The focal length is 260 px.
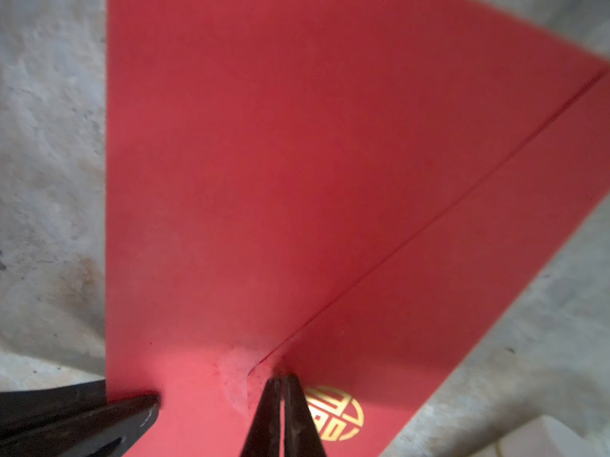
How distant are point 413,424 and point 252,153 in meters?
0.10

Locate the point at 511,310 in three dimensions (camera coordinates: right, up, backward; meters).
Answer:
(0.055, -0.021, -0.075)

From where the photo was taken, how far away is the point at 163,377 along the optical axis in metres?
0.10

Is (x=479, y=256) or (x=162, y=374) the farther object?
(x=162, y=374)

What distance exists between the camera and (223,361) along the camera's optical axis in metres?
0.09

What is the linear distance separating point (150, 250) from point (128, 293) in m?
0.02

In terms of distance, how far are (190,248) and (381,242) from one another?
0.192 feet

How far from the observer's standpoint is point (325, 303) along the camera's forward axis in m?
0.08

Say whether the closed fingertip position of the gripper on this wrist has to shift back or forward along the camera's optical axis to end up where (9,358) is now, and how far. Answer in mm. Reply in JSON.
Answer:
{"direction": "forward", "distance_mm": 22}

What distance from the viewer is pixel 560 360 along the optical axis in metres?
0.08

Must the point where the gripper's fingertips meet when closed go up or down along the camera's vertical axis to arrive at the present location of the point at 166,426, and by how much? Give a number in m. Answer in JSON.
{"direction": "down", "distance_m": 0.029}

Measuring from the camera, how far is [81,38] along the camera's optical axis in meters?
0.07

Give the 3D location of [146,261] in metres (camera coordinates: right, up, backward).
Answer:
(-0.055, -0.011, -0.082)

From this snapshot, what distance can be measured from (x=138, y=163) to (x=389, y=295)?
0.273ft

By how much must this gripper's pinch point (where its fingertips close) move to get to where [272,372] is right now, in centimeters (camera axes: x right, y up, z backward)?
(0.0, 0.7, 0.0)

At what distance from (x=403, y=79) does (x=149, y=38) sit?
0.203ft

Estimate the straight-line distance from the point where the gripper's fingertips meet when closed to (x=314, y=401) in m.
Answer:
0.01

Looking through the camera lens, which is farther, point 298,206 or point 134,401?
point 134,401

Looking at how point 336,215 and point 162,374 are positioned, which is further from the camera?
point 162,374

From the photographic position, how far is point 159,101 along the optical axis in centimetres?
6.8

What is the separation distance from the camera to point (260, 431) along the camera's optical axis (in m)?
0.06

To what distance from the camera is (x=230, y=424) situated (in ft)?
0.33

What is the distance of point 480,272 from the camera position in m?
0.07

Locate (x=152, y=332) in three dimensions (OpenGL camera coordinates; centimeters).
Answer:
(-5.9, -3.8, -9.1)

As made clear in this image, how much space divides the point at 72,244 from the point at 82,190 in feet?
0.07
